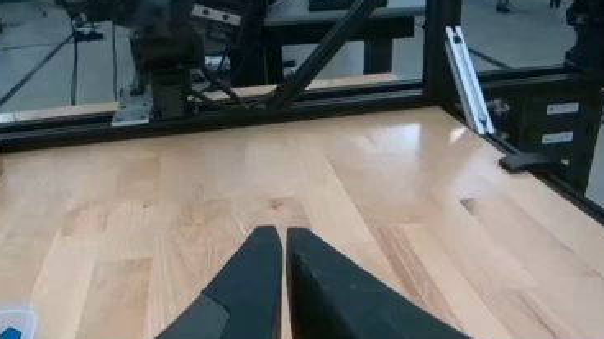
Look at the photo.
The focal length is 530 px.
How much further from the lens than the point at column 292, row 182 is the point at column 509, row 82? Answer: About 21.4 cm
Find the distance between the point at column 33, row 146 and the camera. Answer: About 66.2 cm
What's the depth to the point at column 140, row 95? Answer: About 76.9 cm
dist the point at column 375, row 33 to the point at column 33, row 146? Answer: About 70.9 cm
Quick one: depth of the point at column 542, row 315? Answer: About 37.0 cm
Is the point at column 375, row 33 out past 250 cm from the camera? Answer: No
